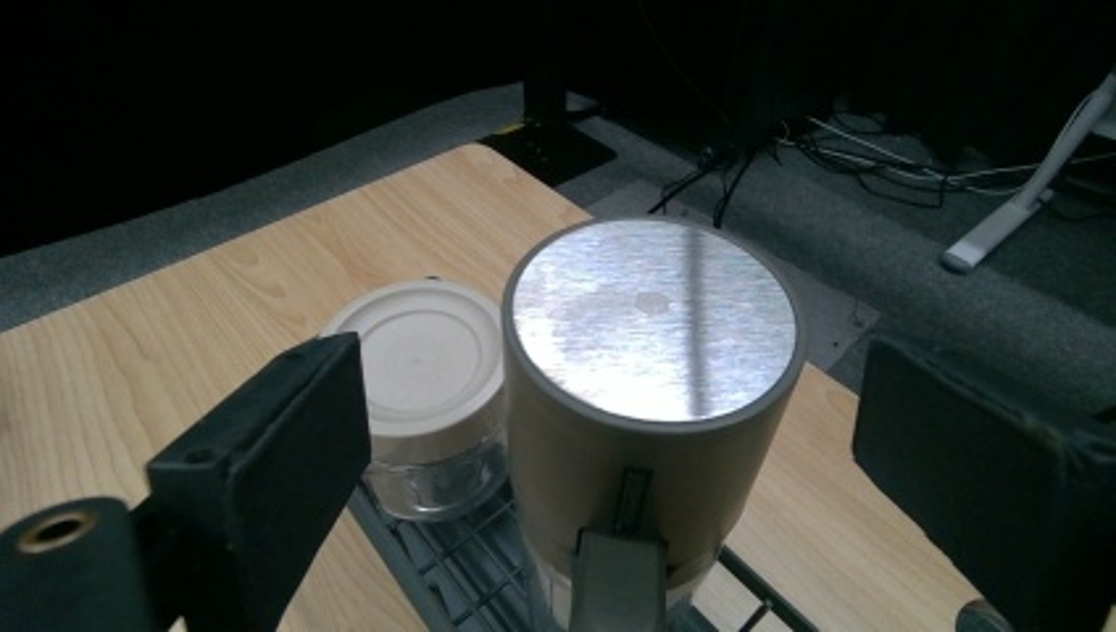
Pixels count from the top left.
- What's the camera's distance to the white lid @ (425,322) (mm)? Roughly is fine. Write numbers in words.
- two hundred thirty-nine millimetres
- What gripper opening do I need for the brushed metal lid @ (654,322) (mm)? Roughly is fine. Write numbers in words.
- fifty-one millimetres
